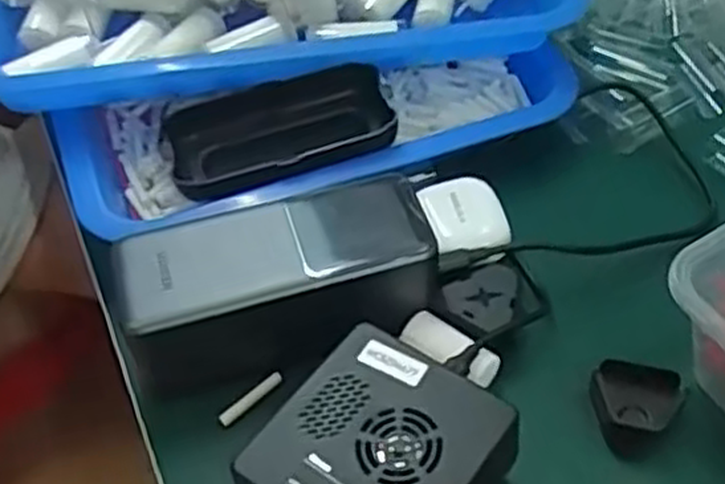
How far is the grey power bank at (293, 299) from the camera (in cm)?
36.1
